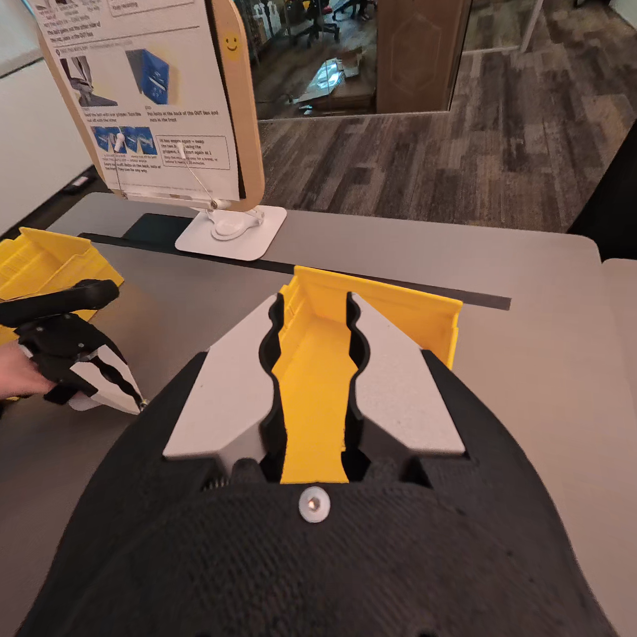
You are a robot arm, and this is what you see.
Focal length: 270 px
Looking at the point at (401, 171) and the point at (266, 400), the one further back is the point at (401, 171).
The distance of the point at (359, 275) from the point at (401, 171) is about 172.0 centimetres.
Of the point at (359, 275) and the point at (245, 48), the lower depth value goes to the point at (245, 48).
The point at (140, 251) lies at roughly 60.7 centimetres from the camera.
